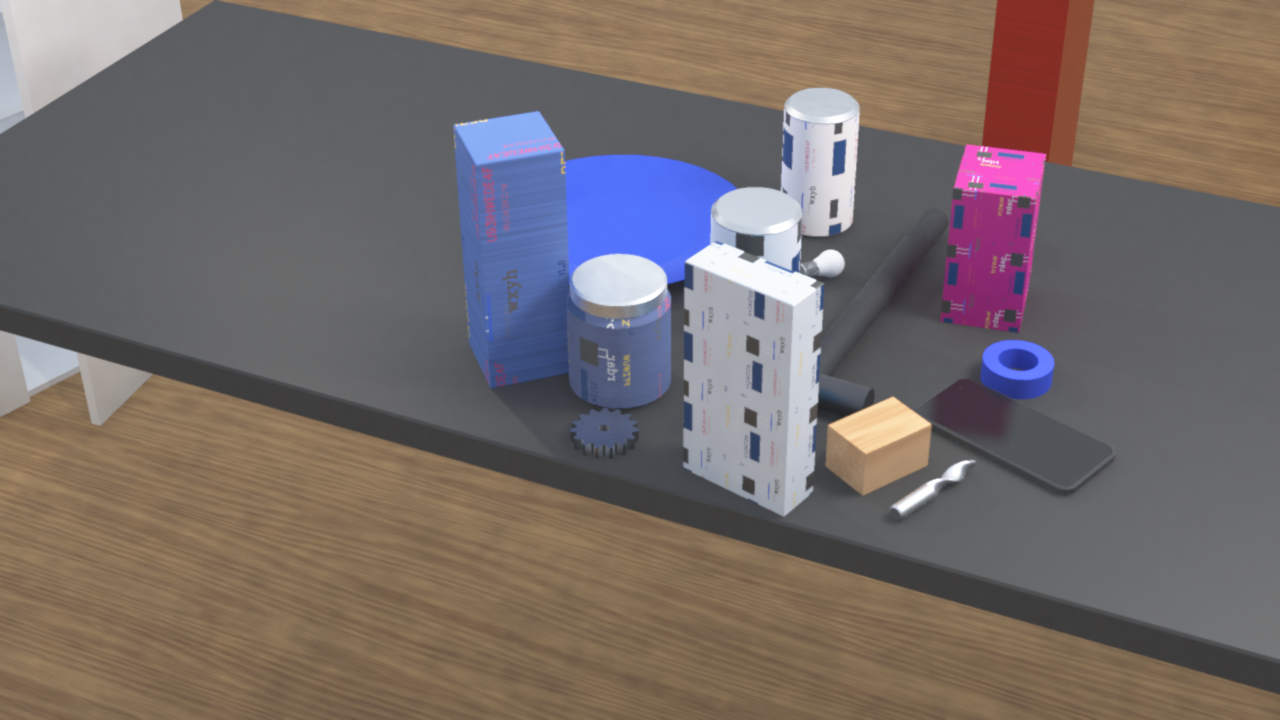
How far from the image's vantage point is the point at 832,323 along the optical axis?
1.561 metres

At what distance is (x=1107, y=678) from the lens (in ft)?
7.119

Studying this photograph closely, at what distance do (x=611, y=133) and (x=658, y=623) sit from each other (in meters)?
0.682

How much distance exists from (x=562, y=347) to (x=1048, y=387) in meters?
0.389

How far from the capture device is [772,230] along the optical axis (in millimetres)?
1477

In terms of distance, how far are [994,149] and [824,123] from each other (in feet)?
0.502

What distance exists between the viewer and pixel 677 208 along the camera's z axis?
1.717 meters

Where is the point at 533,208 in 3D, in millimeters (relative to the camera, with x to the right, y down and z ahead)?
(-81, -115, 1408)

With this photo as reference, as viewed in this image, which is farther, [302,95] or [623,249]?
[302,95]

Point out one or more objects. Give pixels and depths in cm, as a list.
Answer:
- gear (604,433): 141.8 cm

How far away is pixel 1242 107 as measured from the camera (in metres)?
3.385

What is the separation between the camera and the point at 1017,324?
5.056ft

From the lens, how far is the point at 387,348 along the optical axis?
153.6 cm

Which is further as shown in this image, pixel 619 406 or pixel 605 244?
pixel 605 244

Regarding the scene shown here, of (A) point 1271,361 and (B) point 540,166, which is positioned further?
(A) point 1271,361

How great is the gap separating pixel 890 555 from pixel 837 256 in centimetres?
37.2

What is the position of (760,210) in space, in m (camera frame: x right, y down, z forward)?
(0.097, -0.121, 1.499)

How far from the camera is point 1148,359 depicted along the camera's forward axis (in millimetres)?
1512
